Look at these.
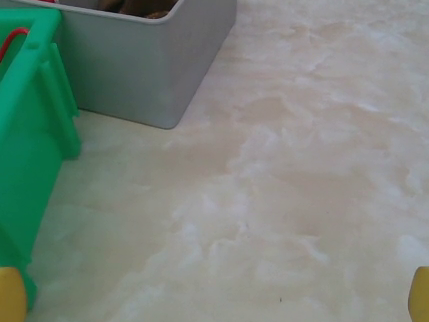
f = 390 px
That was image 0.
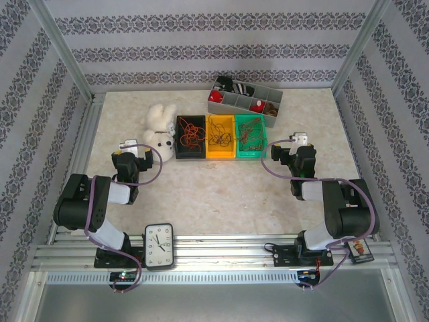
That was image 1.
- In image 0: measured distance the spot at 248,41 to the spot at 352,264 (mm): 198
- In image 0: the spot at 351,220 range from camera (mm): 211
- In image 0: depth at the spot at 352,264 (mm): 195
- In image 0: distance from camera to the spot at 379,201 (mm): 218
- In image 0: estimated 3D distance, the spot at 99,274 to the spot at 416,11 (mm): 349
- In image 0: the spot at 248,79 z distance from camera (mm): 287
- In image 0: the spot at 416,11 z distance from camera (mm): 353
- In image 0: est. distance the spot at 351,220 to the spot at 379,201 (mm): 22
